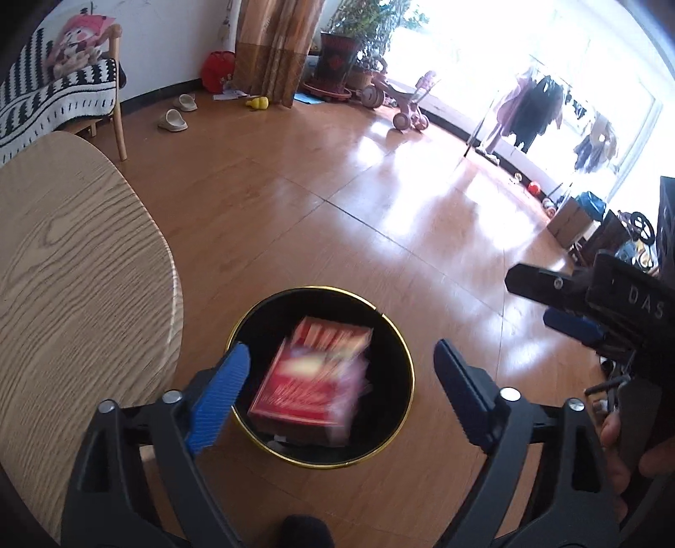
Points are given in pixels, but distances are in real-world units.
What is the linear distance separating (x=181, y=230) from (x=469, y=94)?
293.7 centimetres

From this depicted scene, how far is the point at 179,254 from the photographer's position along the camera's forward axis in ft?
1.99

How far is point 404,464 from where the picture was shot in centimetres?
44.8

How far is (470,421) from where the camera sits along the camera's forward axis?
0.07m

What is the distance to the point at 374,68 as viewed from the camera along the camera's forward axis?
176.2 centimetres

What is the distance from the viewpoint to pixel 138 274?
10.8 centimetres

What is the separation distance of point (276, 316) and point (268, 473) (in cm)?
32.4

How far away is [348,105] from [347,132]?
28.63 inches

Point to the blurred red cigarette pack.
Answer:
(312, 384)

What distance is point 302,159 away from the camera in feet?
3.50

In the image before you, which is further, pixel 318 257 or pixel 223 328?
pixel 318 257

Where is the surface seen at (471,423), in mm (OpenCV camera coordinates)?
(45, 51, 68)

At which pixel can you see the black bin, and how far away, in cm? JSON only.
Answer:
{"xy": [395, 333], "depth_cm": 35.6}

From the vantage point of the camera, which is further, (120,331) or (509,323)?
(509,323)

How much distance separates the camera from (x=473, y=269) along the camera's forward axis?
0.94m

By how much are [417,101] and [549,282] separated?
7.281 ft

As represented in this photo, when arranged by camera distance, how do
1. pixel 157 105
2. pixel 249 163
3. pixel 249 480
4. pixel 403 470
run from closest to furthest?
1. pixel 249 480
2. pixel 403 470
3. pixel 249 163
4. pixel 157 105

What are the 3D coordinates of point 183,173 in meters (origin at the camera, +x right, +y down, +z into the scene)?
(-0.587, -0.376, 0.804)

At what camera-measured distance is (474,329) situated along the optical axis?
2.462 ft

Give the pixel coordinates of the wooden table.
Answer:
(76,270)
